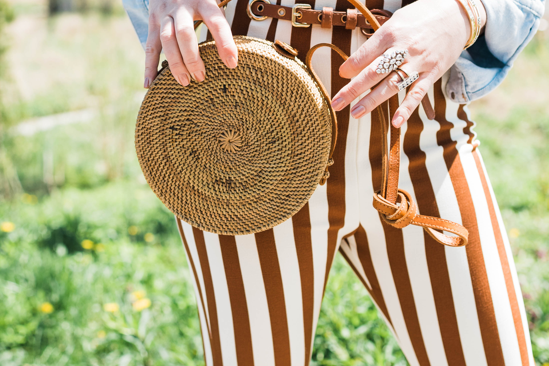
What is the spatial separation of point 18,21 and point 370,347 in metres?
21.3

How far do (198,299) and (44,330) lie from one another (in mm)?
1652

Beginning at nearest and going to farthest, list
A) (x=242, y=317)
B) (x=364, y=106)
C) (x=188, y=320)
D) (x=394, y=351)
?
(x=364, y=106) → (x=242, y=317) → (x=394, y=351) → (x=188, y=320)

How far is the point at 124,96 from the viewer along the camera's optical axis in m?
6.11

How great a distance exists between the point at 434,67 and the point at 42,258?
2.51 m

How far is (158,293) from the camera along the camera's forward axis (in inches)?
111

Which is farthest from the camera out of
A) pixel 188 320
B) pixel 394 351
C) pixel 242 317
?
pixel 188 320

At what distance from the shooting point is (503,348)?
3.26 ft

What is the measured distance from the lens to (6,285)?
2.70m

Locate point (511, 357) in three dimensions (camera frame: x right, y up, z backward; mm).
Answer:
(355, -261, -996)

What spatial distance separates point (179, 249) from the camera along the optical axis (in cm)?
358

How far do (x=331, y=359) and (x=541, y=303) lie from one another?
88 cm

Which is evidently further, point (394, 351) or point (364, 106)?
point (394, 351)

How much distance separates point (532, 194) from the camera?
5.04 m

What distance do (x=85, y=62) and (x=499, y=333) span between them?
6193 mm

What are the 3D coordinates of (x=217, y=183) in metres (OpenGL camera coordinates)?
(-0.09, 0.00, -0.93)

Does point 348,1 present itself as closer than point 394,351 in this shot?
Yes

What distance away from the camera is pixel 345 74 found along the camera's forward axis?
0.85 m

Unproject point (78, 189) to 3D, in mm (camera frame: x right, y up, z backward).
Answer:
(-2038, -65, -6230)

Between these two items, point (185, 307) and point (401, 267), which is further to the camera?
point (185, 307)

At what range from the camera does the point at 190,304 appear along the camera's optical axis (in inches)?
101

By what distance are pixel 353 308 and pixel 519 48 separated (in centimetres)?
142

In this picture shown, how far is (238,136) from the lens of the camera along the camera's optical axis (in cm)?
92
